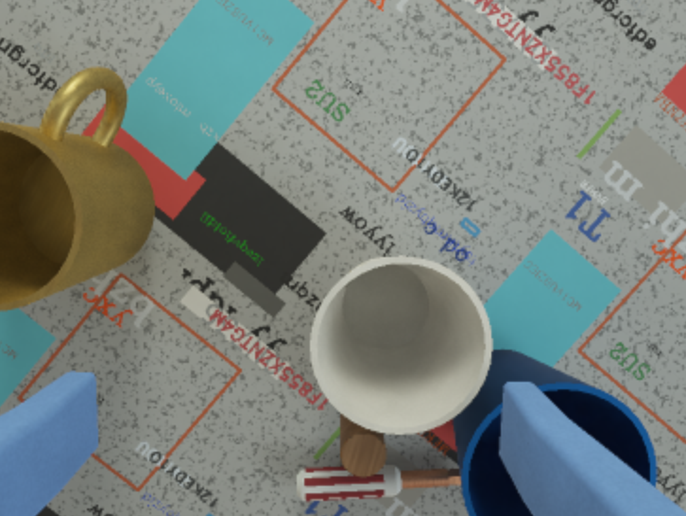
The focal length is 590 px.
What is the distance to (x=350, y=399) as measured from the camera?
0.275 meters

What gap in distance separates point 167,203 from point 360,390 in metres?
0.151

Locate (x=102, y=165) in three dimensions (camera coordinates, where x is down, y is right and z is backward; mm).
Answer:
(-44, -113, -278)

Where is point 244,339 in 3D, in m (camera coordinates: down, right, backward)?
(0.047, -0.057, -0.348)

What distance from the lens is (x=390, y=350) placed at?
342 millimetres

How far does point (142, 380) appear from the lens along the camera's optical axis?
0.351 m

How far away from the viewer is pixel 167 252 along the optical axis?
0.340 meters

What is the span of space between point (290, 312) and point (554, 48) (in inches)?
8.31

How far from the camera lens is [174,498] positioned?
0.361 meters

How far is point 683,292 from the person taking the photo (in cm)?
34.7

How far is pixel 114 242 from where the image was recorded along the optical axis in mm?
284

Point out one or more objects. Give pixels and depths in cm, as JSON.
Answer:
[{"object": "cylinder", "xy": [361, 448], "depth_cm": 27.9}, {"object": "screwdriver", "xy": [380, 484], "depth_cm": 34.3}, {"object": "mug", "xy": [17, 205], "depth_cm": 33.1}, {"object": "cup", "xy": [401, 344], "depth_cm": 34.5}]

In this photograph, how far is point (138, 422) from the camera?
35.4 cm

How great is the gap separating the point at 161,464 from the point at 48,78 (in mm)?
231
